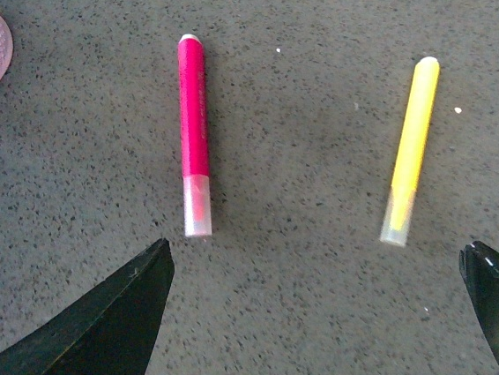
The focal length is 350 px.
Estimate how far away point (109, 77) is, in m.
0.231
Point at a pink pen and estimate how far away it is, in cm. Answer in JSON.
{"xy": [190, 48], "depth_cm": 22.3}
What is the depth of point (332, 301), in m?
0.203
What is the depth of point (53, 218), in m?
0.204
